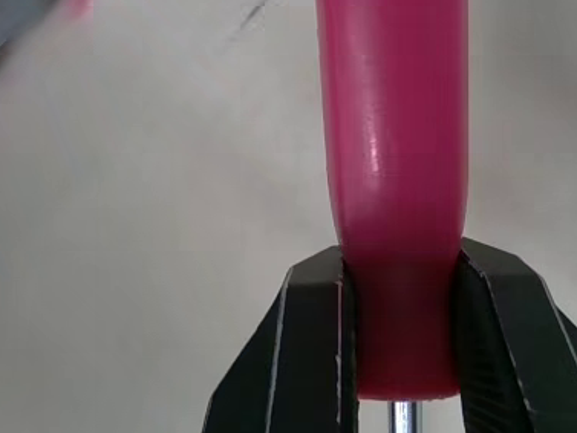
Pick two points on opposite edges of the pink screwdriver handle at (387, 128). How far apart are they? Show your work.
True size ≈ 2.0 cm
Endpoints: (326, 129), (467, 128)
Size in the image = √((467 − 326)² + (129 − 128)²) = 141 px
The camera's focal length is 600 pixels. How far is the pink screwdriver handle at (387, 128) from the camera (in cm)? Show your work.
Distance = focal length × true size / size in the image = 600 × 2.0 / 141 = 8.5 cm
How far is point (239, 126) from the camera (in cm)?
14.9
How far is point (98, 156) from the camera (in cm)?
15.3
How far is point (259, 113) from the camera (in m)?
0.149
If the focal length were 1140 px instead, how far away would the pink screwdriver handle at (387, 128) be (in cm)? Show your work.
Distance = focal length × true size / size in the image = 1140 × 2.0 / 141 = 16.2 cm
